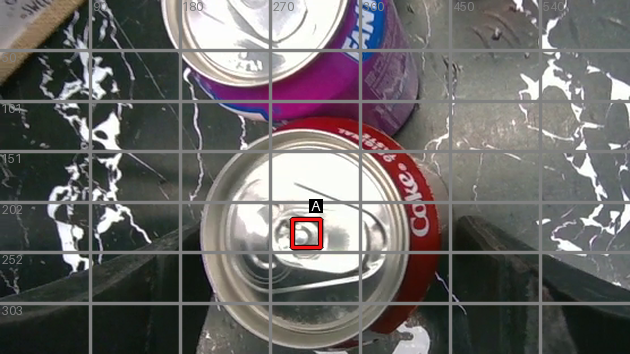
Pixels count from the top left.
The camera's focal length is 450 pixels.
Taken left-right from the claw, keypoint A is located 0.6 cm to the left.
